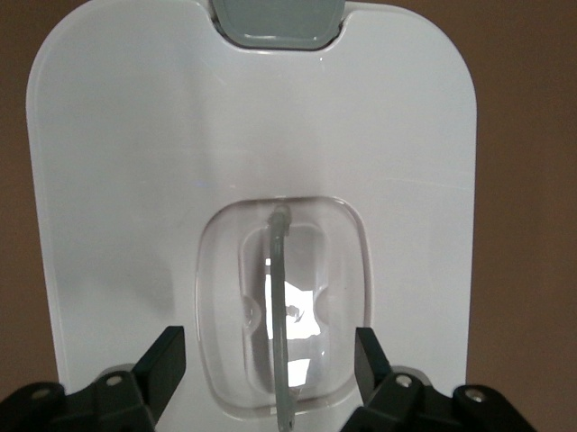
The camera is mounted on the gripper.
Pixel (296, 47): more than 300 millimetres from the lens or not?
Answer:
No.
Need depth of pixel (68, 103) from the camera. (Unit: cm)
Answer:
Around 16 centimetres.
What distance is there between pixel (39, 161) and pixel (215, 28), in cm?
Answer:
Around 10 centimetres.
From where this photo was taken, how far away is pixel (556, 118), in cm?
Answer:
The camera is 39 centimetres from pixel (556, 118).
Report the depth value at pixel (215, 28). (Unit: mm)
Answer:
163 millimetres from the camera.
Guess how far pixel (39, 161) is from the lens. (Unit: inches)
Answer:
I'd say 6 inches.
